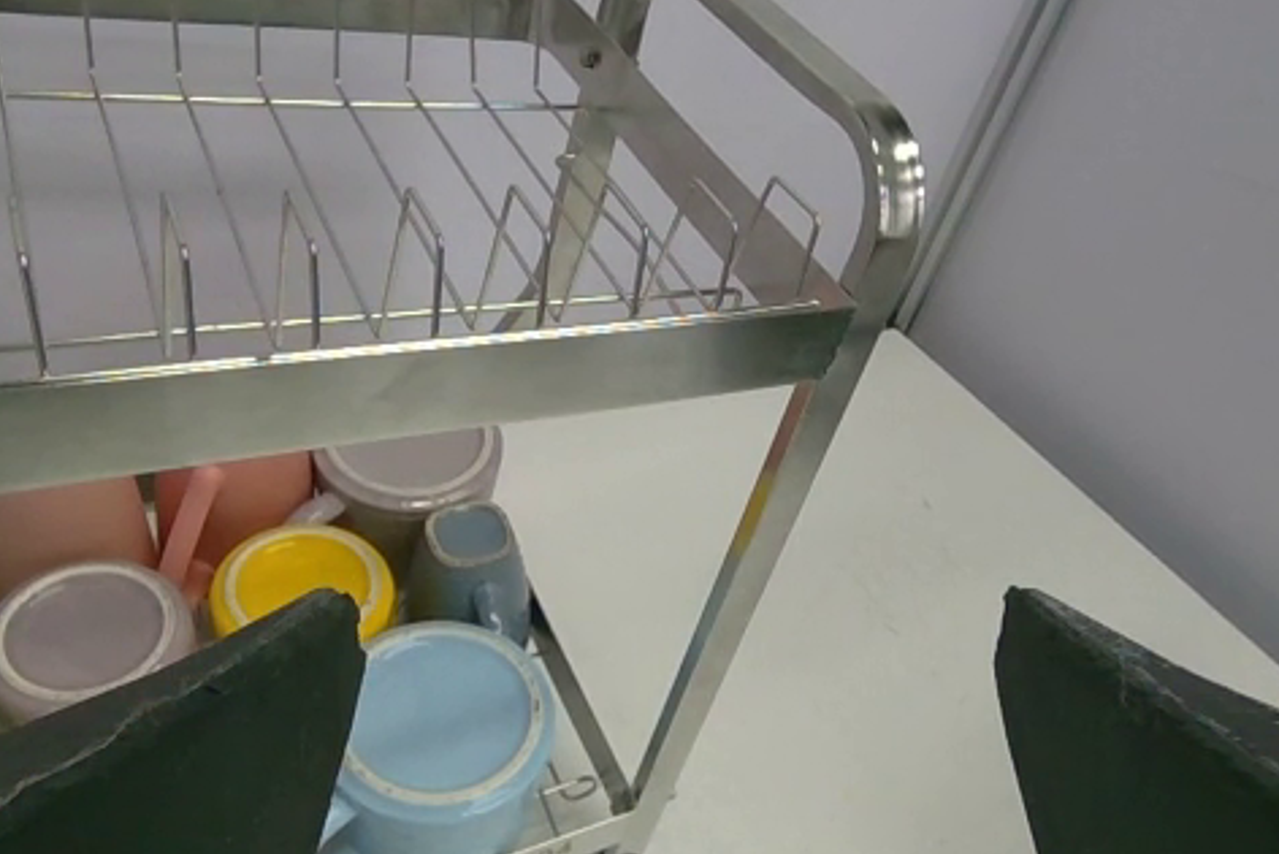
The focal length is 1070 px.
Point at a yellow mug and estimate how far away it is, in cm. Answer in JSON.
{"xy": [291, 562], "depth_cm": 50.1}
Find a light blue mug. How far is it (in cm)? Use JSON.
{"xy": [448, 752], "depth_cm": 45.2}
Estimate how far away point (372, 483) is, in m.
0.55
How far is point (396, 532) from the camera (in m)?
0.55
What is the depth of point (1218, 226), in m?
0.83
